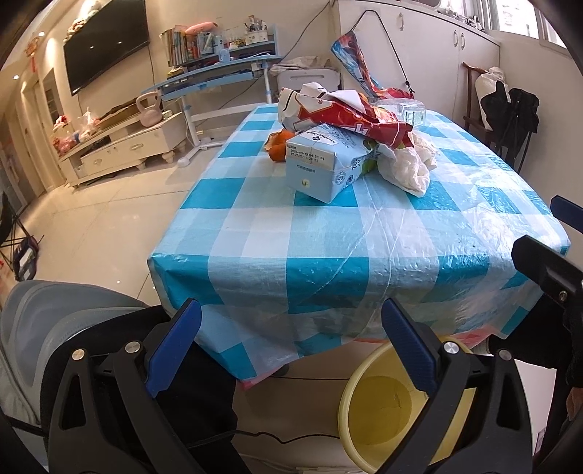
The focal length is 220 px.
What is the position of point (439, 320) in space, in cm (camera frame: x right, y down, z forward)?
(15.5, 8.7, 18.4)

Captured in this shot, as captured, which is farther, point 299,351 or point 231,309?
point 299,351

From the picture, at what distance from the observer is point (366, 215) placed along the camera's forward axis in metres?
0.172

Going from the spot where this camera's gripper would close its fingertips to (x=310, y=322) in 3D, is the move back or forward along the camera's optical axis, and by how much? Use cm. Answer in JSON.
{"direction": "forward", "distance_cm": 4.8}

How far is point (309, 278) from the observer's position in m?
0.142

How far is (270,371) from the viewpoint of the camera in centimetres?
23.0

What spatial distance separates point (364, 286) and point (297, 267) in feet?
0.153

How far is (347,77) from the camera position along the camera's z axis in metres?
1.031

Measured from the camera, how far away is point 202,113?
1392mm

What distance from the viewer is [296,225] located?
0.170 meters

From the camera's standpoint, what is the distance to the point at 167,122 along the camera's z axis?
47.23 inches

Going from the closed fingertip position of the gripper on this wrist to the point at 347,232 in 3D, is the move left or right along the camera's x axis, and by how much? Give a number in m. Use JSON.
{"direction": "right", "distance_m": 0.042}

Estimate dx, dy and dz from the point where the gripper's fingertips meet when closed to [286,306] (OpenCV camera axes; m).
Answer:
(-0.003, 0.016, 0.030)

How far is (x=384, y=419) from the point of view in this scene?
11.85 inches

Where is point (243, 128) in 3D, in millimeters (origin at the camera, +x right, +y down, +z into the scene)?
(-84, -194, 362)

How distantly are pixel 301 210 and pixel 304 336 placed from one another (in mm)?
118

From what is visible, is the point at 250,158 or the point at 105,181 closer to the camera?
the point at 250,158

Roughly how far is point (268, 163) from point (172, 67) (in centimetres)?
154.2

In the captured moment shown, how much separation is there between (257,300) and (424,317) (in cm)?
15.4

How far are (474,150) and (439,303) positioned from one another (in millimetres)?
307

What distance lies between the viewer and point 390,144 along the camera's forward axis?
18.5 cm

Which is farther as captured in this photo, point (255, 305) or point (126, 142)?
point (126, 142)

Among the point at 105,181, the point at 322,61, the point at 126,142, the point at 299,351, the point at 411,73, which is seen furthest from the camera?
the point at 105,181

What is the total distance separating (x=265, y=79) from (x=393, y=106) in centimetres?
113.4

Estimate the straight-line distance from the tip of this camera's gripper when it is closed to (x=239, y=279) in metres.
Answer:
0.039

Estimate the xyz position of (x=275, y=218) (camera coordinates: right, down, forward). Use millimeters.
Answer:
(-12, -15, 177)

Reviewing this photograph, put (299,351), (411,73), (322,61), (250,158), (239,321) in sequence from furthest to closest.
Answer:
(322,61)
(411,73)
(250,158)
(299,351)
(239,321)
